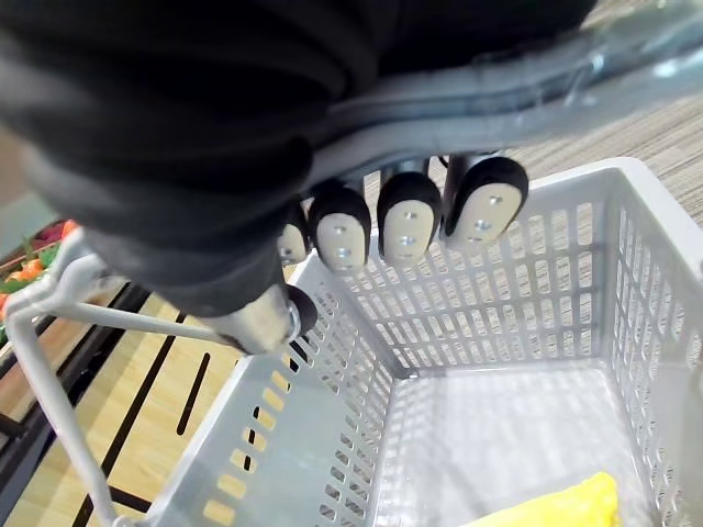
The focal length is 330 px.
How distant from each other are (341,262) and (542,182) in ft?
0.626

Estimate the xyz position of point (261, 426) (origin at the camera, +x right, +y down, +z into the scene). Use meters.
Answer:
(-0.058, 0.107, 0.237)

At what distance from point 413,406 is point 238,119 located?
0.363 m

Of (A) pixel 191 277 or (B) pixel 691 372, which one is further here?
(B) pixel 691 372

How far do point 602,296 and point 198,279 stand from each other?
29.7 centimetres

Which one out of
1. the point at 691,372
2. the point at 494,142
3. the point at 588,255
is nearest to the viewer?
the point at 494,142

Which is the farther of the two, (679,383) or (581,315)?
(581,315)

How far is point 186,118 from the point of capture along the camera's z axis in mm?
46

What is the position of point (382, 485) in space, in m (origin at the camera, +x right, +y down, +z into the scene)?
(0.039, 0.204, 0.322)

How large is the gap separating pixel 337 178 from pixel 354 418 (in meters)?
0.295

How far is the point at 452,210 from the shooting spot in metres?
0.093

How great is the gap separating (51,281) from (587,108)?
18.6 cm

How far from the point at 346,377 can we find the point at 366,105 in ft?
0.966

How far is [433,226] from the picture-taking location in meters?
0.092

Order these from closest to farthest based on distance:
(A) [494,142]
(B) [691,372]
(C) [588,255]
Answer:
(A) [494,142]
(B) [691,372]
(C) [588,255]

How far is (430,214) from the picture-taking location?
8.7 cm

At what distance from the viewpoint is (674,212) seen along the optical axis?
15.4 centimetres

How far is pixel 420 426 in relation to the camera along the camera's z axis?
341 millimetres

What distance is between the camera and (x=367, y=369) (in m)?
0.359

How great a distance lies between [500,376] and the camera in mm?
335

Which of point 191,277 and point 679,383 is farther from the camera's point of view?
point 679,383

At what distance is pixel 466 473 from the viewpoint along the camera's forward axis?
11.61 inches

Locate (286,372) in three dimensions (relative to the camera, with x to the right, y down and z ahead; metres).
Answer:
(-0.046, 0.077, 0.266)
